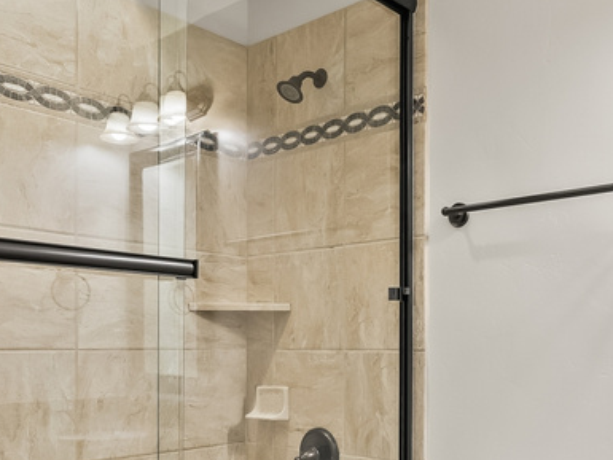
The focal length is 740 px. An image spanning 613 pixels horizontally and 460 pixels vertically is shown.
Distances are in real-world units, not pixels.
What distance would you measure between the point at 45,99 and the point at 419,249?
101 cm

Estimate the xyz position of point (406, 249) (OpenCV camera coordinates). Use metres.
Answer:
(0.29, 0.06, 2.11)

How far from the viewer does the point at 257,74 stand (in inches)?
75.1

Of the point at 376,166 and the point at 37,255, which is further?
the point at 376,166

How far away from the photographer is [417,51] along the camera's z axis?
2.19m

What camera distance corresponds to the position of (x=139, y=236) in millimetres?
1785

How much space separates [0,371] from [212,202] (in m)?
0.64

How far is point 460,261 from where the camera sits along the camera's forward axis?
6.52 ft

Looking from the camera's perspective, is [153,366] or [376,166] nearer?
[153,366]

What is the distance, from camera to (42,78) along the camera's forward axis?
1.88 metres

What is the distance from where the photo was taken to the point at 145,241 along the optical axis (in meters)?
1.78

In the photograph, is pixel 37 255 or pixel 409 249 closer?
pixel 37 255

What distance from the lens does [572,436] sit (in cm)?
167

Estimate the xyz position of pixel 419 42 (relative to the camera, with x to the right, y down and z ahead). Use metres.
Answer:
(0.33, -0.53, 2.18)

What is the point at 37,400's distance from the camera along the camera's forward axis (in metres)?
1.86

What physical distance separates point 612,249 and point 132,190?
43.8 inches

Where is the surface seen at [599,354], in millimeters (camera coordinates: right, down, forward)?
(688, 289, 1642)

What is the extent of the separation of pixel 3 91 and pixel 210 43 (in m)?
0.48

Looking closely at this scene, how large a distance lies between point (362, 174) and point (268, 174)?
0.31 meters

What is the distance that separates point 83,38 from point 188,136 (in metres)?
0.33

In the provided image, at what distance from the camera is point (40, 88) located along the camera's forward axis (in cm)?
189
